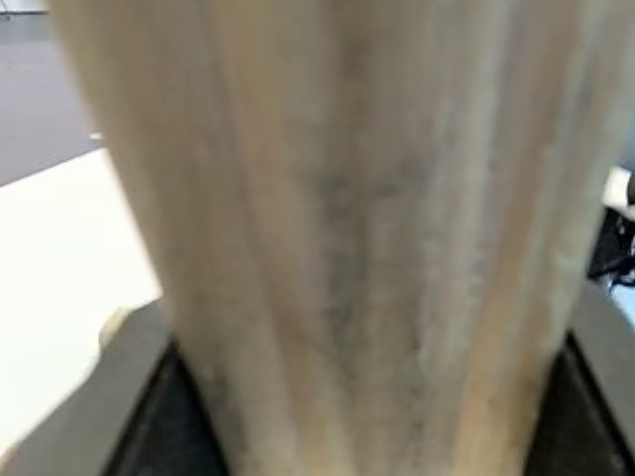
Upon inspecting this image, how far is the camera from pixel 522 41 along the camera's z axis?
48 mm

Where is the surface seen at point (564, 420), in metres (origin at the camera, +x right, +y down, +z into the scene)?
(0.029, 0.022, 0.064)

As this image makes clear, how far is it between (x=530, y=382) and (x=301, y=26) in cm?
4.9

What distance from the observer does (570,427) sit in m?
0.062

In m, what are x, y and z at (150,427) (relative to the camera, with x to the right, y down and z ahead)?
(-0.018, 0.021, 0.061)

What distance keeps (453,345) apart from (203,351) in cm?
3.0

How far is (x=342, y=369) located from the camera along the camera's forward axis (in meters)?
0.062

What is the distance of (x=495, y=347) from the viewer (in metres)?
0.062

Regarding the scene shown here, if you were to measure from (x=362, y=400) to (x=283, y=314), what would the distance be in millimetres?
14

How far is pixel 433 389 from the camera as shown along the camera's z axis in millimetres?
63

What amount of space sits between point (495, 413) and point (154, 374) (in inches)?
1.64

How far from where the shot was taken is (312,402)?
0.213 feet

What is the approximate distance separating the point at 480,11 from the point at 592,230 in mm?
28

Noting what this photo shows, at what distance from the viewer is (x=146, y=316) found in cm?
7.4

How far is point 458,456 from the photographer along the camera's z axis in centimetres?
6.9

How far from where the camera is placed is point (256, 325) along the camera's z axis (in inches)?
2.43

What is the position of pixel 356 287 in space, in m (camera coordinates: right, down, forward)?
(0.004, 0.005, 0.057)
